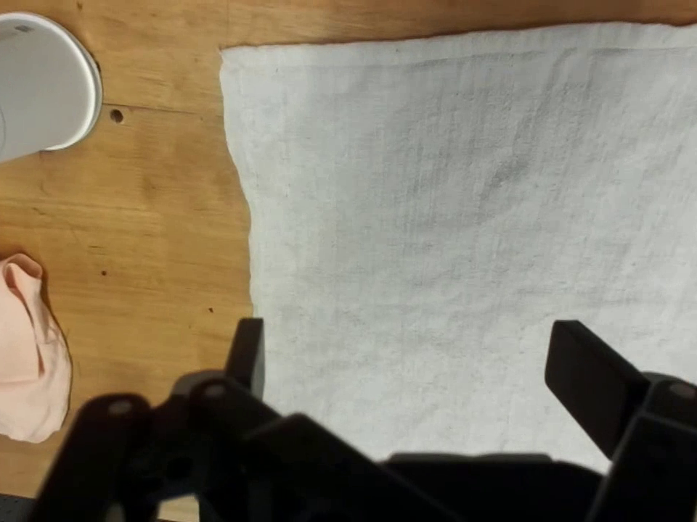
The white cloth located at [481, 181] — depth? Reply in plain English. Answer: Roughly 37.8 cm.
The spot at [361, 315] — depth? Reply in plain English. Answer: Roughly 43.4 cm.
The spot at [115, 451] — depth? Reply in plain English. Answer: Roughly 9.1 cm.
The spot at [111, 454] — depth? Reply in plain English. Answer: Roughly 9.0 cm.
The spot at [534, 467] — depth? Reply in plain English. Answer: Roughly 9.7 cm.
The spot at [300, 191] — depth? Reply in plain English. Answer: Roughly 38.9 cm.
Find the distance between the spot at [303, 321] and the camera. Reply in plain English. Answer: Its depth is about 44.0 cm.
